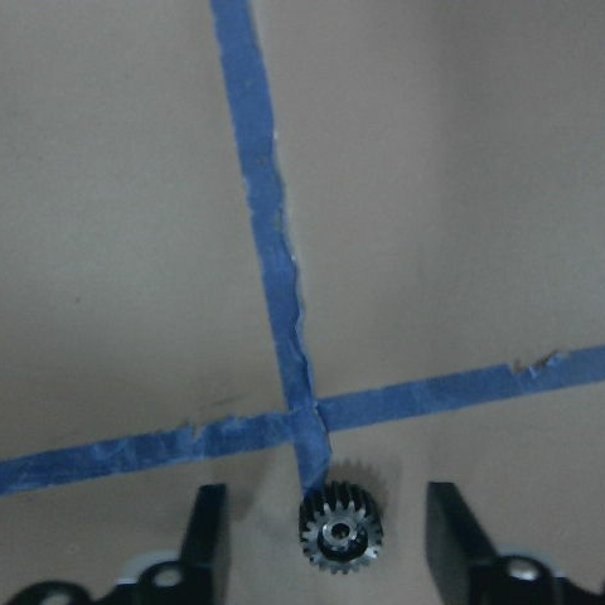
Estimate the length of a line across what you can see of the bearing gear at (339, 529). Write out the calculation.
Real span ≈ 2.2 cm
Edges: (328, 484), (350, 569)
Span in pixels = √((350 - 328)² + (569 - 484)²) = 88 px
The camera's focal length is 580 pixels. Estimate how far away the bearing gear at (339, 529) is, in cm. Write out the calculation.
Distance = focal length × real span / span in pixels = 580 × 2.2 / 88 = 14.5 cm
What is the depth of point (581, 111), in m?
0.142
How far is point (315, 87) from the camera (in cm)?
13.9
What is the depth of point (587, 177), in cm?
14.5
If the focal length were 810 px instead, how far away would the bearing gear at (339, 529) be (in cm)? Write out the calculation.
Distance = focal length × real span / span in pixels = 810 × 2.2 / 88 = 20.3 cm
